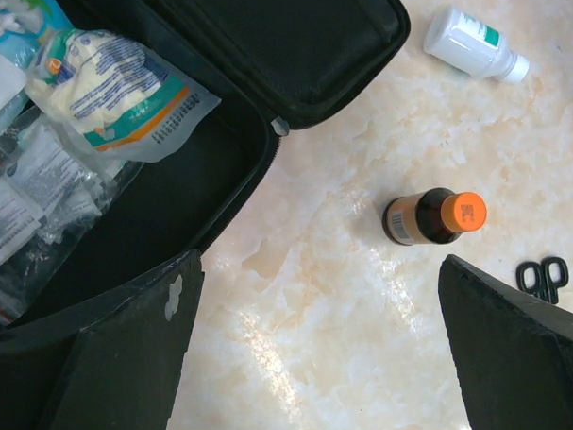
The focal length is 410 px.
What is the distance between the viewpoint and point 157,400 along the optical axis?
4.45 inches

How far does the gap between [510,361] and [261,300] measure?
0.27 metres

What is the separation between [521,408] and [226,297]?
0.893 ft

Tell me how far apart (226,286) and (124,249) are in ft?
0.27

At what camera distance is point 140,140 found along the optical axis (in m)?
0.29

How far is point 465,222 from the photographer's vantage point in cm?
27.8

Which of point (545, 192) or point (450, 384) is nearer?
point (450, 384)

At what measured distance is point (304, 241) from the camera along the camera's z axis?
0.35 m

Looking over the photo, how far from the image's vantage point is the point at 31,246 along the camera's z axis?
29.0cm

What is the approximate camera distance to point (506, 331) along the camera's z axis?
9.1cm

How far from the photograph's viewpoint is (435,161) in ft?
1.27

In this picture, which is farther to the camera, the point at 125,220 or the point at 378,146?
the point at 378,146

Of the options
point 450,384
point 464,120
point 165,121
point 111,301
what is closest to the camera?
point 111,301

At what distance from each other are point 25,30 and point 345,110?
0.25m

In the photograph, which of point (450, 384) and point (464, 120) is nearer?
point (450, 384)

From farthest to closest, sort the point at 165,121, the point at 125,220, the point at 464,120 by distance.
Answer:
the point at 464,120
the point at 125,220
the point at 165,121

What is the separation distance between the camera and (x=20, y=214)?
0.946ft

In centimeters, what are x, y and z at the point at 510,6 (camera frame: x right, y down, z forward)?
(24.5, -22.9, 42.4)

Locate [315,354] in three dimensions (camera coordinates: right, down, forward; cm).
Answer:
(2.5, 11.9, 34.7)

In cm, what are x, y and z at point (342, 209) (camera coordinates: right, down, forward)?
(5.0, -0.5, 36.4)

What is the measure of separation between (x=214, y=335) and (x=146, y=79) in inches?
7.93

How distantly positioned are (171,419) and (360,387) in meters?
0.16

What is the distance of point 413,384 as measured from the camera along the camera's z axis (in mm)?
363
